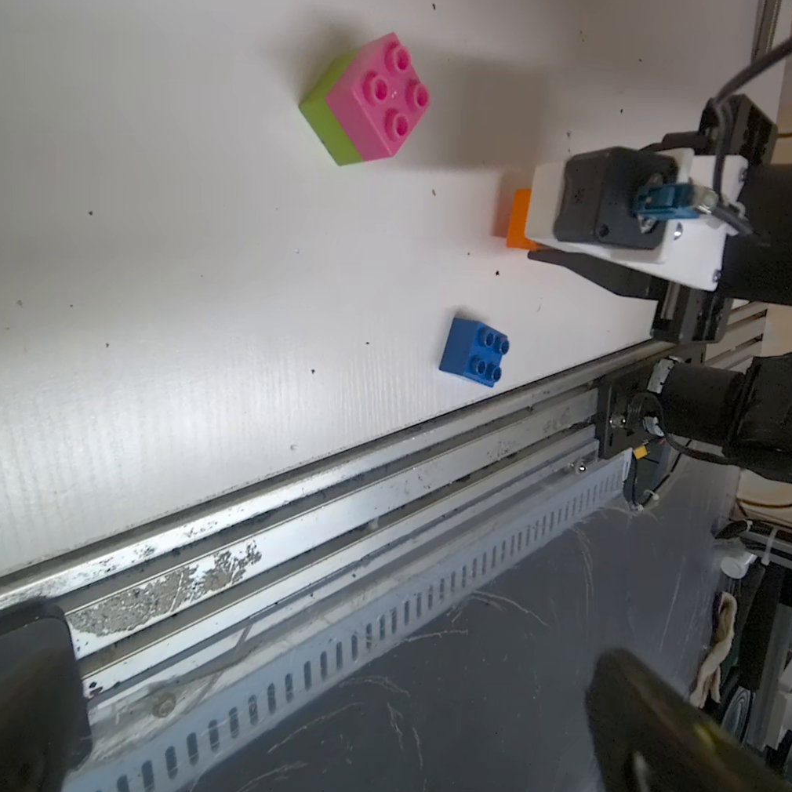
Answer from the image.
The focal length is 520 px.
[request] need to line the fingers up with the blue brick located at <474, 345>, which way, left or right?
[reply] My answer: right.
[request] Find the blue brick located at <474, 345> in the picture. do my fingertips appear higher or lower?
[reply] The fingertips are lower in the picture.
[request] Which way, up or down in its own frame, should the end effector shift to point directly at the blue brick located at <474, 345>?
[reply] Move the gripper down.
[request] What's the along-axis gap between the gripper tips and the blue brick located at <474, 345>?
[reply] About 8.5 in along the axis.
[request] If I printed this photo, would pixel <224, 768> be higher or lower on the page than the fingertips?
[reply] Pixel <224, 768> is lower in the photo.
